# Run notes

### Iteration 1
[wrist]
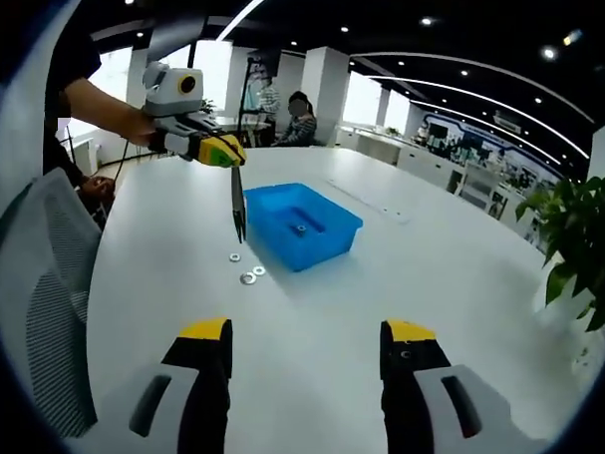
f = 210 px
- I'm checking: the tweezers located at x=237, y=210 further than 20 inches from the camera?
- No

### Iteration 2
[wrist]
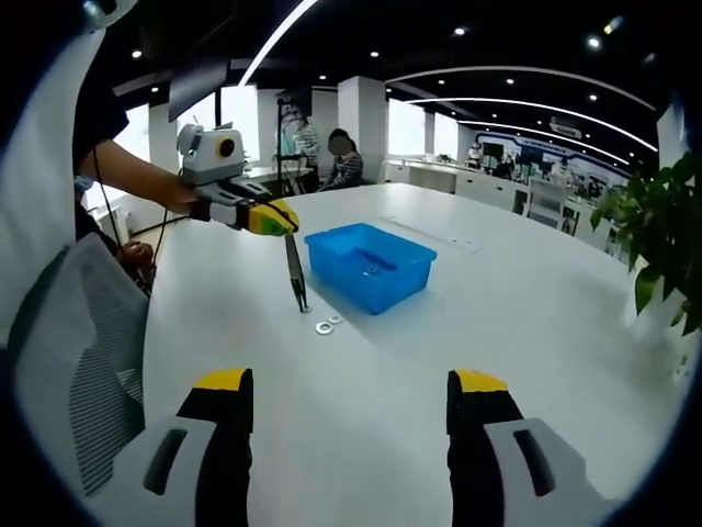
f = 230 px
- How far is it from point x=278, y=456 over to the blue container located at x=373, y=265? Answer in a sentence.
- In the real scene, point x=278, y=456 and the blue container located at x=373, y=265 are separated by 12.1 inches, point to point.
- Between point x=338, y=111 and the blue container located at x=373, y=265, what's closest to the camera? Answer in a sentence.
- From the camera's viewpoint, the closer of point x=338, y=111 and the blue container located at x=373, y=265 is the blue container located at x=373, y=265.

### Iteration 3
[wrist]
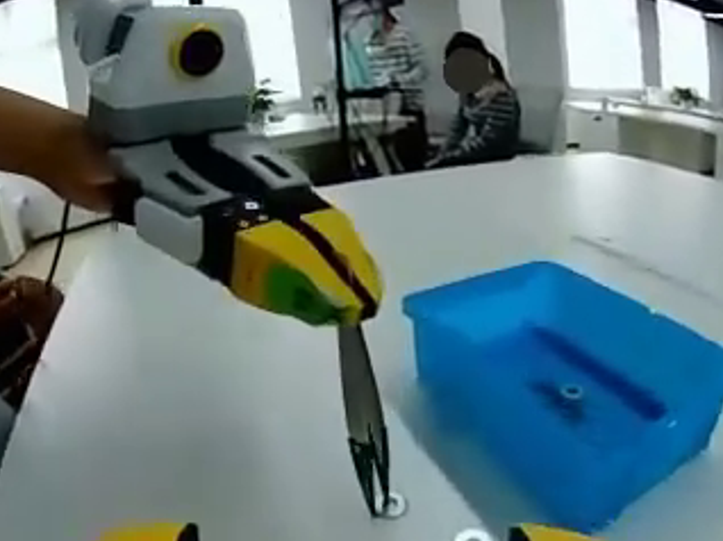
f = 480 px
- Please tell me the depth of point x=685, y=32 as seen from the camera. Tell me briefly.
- The distance between the lens and point x=685, y=32 is 188.9 inches.
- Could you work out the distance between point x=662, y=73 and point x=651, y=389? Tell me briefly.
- The Euclidean distance from point x=662, y=73 to point x=651, y=389 measures 257.7 inches.
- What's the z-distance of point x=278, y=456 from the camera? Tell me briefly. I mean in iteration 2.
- The camera is separated from point x=278, y=456 by 4.8 inches.
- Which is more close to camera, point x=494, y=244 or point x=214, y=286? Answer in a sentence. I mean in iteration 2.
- Comparing how far point x=494, y=244 and point x=214, y=286 are from the camera, the nearer is point x=214, y=286.
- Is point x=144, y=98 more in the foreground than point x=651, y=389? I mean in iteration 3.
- Yes
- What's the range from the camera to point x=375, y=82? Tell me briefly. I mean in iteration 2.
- From the lens, point x=375, y=82 is about 137.5 inches away.
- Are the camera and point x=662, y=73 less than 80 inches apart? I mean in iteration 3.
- No
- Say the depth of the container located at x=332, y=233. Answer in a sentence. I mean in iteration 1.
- Looking through the camera, the container located at x=332, y=233 is about 10.4 inches away.
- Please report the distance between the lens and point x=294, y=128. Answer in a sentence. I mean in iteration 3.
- Relative to the camera, point x=294, y=128 sits at a depth of 97.5 inches.
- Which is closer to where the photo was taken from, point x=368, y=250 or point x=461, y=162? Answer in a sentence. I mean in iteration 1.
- Checking point x=368, y=250 against point x=461, y=162, the one with less depth is point x=368, y=250.
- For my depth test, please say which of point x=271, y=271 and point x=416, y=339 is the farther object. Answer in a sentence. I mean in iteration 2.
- Ranking point x=271, y=271 and point x=416, y=339 by depth, the farther comes out as point x=271, y=271.
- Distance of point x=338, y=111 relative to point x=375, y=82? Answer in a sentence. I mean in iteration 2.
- The vector from point x=375, y=82 to point x=338, y=111 has a length of 39.5 inches.
